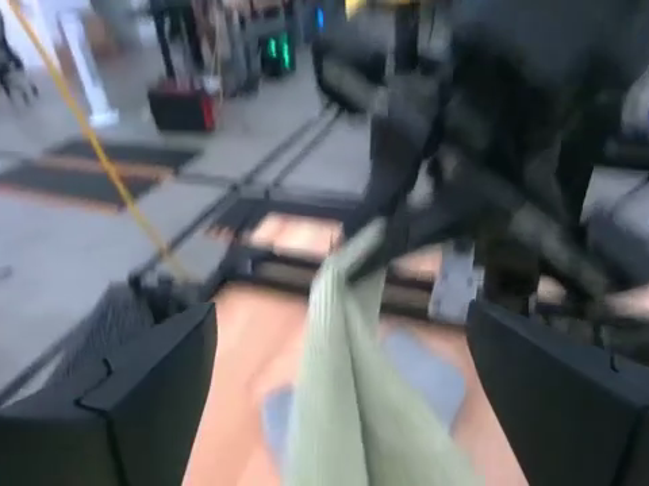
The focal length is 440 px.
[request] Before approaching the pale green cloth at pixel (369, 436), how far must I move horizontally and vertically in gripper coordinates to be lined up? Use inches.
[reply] right 0.5, then down 2.4
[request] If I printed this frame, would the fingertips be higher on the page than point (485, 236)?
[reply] no
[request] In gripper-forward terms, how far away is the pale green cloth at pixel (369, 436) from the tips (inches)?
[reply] 1.0
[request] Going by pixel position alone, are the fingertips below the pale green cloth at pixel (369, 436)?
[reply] no
